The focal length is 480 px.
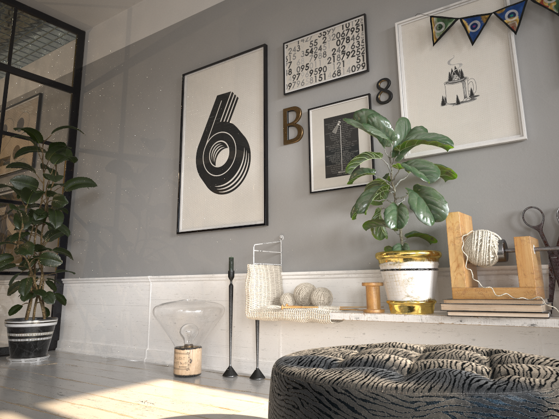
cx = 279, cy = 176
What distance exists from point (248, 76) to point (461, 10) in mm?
1431

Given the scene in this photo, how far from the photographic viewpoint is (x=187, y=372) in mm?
2800

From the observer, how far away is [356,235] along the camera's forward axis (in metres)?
2.66

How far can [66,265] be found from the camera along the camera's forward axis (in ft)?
14.1

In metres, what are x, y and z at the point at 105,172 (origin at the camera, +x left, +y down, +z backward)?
(1.51, -0.04, -4.18)

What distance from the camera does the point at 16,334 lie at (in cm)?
346

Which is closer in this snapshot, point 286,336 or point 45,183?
point 286,336

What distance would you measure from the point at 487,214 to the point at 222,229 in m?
1.67

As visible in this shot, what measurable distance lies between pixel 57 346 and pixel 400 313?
3253 mm

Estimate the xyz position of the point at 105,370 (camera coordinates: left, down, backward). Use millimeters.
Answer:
(1105, 1235, -3069)

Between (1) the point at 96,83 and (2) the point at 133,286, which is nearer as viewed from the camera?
(2) the point at 133,286

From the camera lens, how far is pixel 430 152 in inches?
96.7

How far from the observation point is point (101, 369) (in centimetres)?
311

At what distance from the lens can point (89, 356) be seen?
3.71 meters

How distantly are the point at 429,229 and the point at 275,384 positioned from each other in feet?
5.06

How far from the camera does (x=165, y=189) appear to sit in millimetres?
3671

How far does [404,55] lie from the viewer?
2.65 metres

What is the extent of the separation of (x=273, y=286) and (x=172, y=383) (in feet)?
2.50

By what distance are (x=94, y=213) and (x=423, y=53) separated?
301 centimetres

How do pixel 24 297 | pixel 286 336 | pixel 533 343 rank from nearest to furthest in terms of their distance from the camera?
1. pixel 533 343
2. pixel 286 336
3. pixel 24 297

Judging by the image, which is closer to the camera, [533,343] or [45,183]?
[533,343]

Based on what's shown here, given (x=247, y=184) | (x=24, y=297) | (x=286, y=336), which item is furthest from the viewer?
(x=24, y=297)

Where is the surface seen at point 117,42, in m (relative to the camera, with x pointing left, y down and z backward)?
(1.49, -1.23, -4.43)
